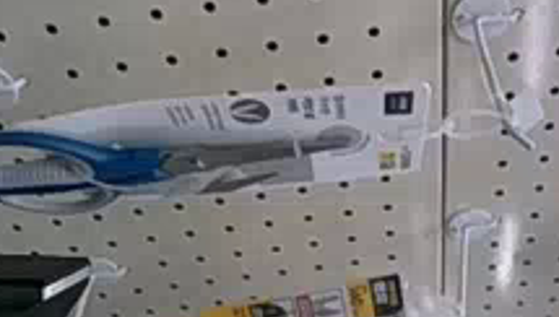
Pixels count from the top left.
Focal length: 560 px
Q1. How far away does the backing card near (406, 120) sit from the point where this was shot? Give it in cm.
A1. Around 24.0 cm.

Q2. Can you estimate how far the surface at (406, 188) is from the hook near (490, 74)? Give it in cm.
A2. Around 13.6 cm.

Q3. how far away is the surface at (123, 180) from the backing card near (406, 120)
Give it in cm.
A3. Around 12.9 cm.

